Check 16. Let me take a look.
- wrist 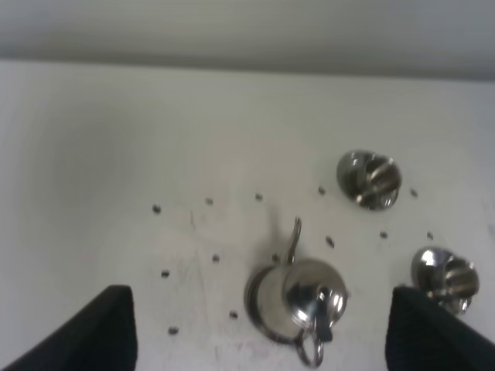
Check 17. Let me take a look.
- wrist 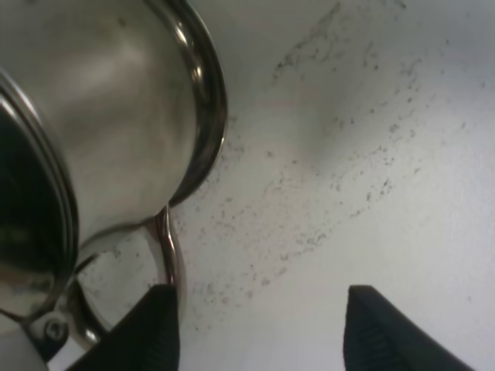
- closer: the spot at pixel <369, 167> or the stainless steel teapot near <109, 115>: the stainless steel teapot near <109, 115>
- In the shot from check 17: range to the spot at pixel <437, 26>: 5.6 in
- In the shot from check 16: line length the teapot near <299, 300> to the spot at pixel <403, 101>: 17.5 in
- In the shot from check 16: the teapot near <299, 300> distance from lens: 18.4 in
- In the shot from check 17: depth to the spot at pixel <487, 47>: 5.6 in
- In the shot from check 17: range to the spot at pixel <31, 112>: 3.2 in
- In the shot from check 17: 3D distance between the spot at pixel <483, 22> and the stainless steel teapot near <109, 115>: 4.4 in
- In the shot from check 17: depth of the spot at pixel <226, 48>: 6.2 in
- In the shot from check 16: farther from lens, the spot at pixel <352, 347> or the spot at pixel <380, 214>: the spot at pixel <380, 214>
